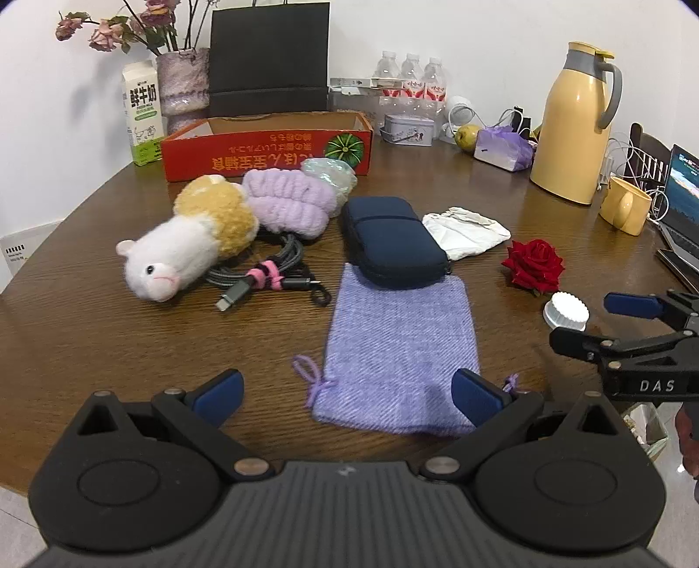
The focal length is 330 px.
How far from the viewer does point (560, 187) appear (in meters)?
0.483

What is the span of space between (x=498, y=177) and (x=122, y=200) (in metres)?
0.651

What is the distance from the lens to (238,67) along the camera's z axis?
0.533m

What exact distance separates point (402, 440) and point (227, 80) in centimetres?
70.8

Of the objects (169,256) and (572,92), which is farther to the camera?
(572,92)

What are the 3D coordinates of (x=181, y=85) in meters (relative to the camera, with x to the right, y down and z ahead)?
(-0.344, -0.425, 0.512)

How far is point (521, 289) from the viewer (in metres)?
0.262

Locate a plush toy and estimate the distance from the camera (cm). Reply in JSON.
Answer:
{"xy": [187, 244], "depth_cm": 21.4}

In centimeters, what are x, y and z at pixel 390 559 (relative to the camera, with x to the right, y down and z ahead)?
(0.6, 4.0, 3.6)

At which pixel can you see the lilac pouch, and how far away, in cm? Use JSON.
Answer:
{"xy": [400, 345], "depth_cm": 20.2}

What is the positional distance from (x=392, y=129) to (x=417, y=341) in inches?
23.43

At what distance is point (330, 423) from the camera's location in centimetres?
16.1

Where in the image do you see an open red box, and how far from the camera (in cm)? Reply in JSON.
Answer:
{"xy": [266, 150], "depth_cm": 43.2}

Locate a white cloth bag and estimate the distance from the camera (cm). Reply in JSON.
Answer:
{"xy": [465, 231], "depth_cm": 31.4}

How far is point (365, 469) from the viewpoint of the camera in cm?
5.9

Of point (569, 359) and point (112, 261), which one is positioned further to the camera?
point (112, 261)

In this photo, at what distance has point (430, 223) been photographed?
1.077 feet

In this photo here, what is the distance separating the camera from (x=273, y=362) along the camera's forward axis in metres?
0.191

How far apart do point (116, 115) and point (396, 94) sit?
0.724 metres

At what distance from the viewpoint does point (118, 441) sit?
5.6cm

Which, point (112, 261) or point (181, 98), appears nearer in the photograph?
point (112, 261)

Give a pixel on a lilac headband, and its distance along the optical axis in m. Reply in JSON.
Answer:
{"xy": [288, 205], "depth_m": 0.275}
